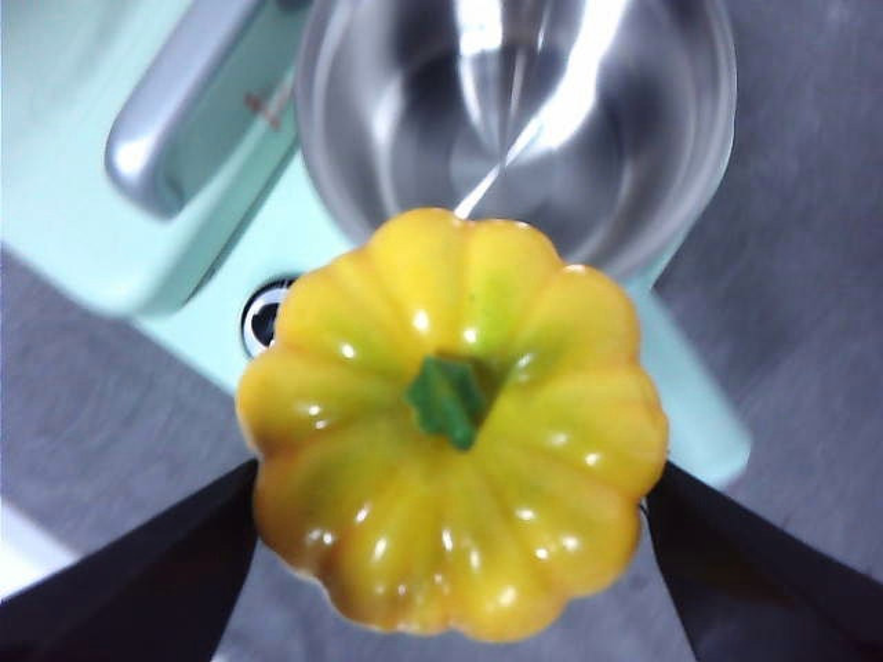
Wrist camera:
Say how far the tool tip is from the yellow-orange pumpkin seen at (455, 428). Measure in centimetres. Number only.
3.8
